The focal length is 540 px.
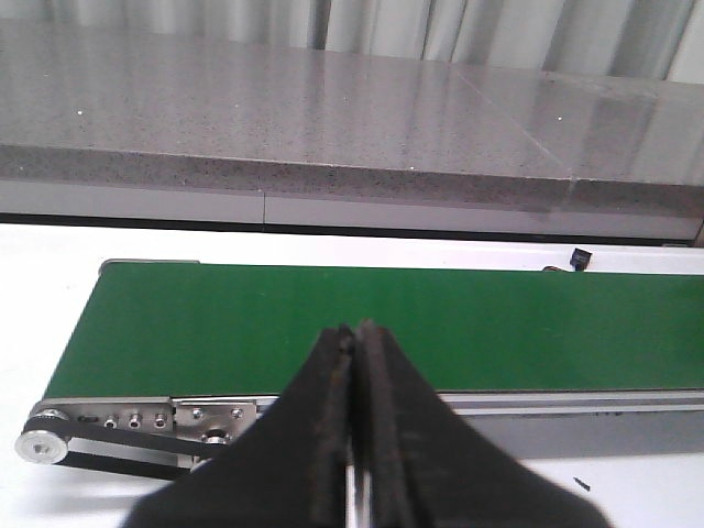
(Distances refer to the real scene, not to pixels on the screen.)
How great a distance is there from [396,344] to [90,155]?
564 millimetres

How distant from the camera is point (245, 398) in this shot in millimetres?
343

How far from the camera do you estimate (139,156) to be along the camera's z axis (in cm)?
58.6

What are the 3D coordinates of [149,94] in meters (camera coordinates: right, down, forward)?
(-0.285, -0.203, 0.759)

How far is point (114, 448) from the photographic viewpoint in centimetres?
32.8

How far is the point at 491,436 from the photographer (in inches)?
16.84

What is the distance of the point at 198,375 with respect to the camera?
0.35 m

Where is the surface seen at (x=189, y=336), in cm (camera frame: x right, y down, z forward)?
(-11.7, 6.9, 38.7)

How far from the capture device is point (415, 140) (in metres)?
0.72

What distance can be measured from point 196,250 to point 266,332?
0.797ft

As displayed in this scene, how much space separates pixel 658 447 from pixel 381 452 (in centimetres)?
45.4

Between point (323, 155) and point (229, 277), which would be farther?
point (323, 155)

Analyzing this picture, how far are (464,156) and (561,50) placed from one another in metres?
0.80

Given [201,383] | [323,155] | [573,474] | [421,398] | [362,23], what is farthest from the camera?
[362,23]

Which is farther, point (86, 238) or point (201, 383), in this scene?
point (86, 238)

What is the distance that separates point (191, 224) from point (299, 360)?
0.33 meters

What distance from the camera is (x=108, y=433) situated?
31.7 centimetres

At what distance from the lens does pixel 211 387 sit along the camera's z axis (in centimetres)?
34.7

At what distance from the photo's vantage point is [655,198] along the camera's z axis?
690mm

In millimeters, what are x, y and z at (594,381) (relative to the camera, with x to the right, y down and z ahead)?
(174, 102, 391)

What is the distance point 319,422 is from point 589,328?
1.377ft

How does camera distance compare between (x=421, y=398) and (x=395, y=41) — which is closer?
(x=421, y=398)

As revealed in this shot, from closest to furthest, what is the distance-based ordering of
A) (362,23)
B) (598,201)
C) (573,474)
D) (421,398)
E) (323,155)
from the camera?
(421,398), (573,474), (323,155), (598,201), (362,23)
